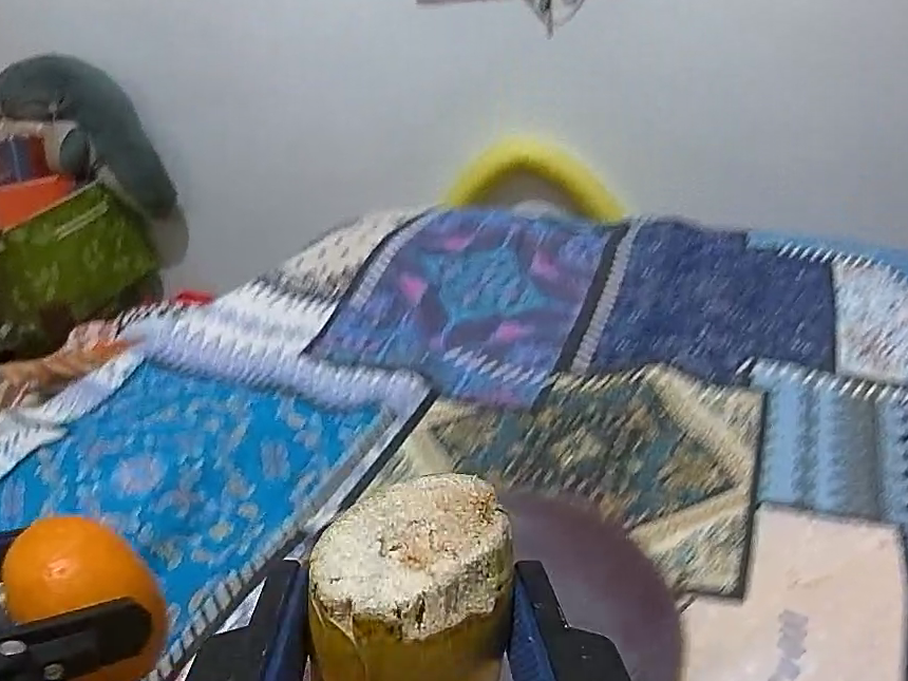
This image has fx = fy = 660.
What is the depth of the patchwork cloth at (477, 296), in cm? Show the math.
True size: about 19.2 cm
Edge pixels: (368, 264), (576, 325)
Size in the image = sqrt((576 - 368)^2 + (325 - 264)^2) = 217 px
Depth = focal length * true size / size in the image = 660 * 19.2 / 217 = 58.4 cm
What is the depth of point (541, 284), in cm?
56.3
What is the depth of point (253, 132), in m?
1.398
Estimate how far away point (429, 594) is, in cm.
9.7
